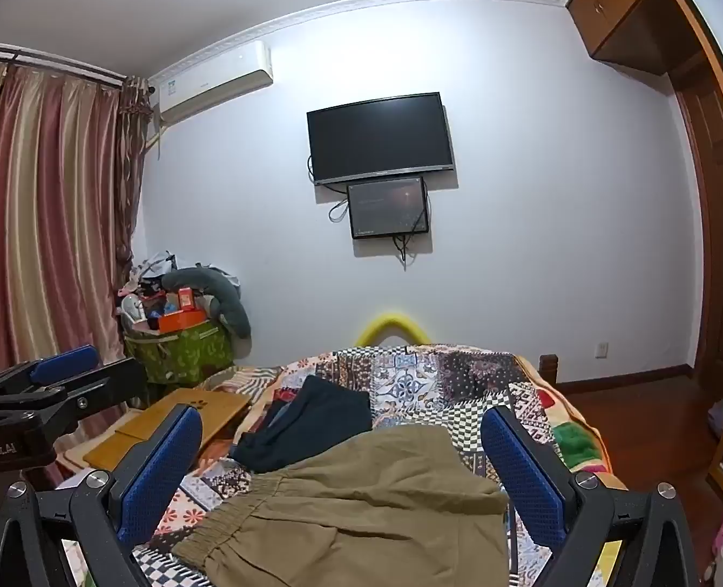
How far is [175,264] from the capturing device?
1.984m

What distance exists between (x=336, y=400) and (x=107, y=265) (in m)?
1.834

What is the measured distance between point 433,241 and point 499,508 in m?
1.469

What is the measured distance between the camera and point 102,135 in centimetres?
157.8

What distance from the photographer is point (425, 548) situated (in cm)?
29.2

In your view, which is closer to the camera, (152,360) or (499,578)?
(499,578)

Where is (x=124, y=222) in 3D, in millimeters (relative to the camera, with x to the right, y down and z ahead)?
(-1597, -523, 1818)

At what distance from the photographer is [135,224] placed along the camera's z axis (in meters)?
1.966

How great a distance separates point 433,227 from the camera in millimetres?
1697

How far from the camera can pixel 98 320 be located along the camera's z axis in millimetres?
1522

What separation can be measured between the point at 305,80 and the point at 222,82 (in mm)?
523

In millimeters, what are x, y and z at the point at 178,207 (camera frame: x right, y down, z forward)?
(-1232, -610, 1976)

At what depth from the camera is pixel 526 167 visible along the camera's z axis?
1.545m

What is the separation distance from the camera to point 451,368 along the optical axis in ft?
3.034

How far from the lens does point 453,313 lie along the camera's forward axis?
174.4 cm

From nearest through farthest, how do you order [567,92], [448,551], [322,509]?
[448,551] < [322,509] < [567,92]

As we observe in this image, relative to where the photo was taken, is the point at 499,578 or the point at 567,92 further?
the point at 567,92

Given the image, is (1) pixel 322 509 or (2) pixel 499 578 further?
(1) pixel 322 509

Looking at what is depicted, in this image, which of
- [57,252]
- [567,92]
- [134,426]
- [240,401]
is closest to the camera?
[134,426]

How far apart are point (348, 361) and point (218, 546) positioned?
0.783 meters

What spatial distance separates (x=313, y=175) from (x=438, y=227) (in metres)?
0.719

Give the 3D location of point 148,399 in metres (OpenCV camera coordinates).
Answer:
(-1.327, 0.648, 1.700)

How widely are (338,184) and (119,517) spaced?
1.818m
